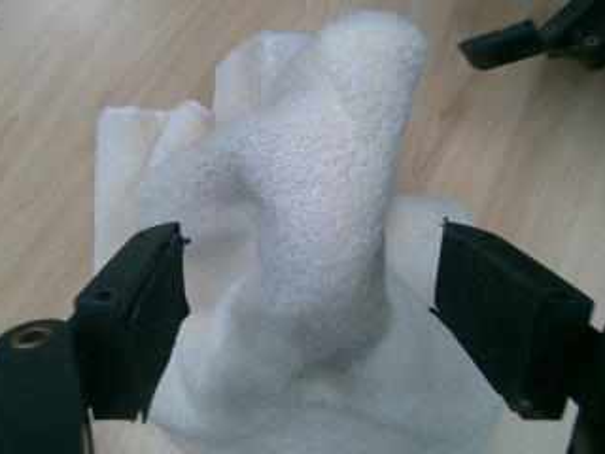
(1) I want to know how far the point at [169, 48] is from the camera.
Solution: Around 303 mm
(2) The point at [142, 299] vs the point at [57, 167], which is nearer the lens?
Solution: The point at [142, 299]
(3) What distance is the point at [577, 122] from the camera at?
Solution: Around 288 mm
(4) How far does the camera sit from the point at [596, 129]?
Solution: Around 287 mm
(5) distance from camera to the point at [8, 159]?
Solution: Around 275 mm
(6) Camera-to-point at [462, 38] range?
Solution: Around 307 mm
